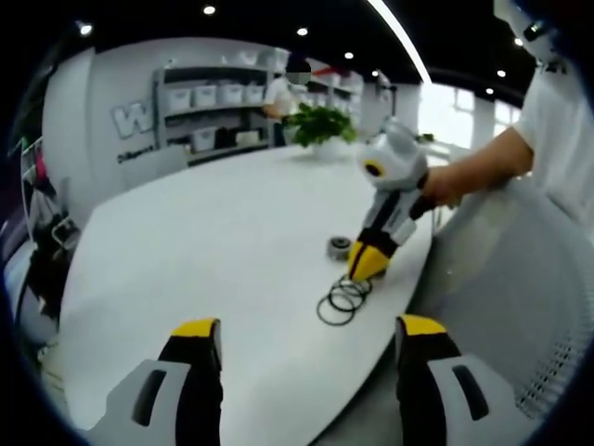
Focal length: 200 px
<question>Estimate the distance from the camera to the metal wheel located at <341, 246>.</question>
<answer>0.29 m</answer>
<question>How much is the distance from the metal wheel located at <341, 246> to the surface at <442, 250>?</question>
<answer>0.21 m</answer>
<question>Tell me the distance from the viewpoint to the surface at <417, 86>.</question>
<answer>3.36 m</answer>
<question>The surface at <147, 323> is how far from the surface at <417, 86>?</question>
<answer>5.73 m</answer>
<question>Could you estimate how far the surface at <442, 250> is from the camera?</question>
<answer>0.30 m</answer>
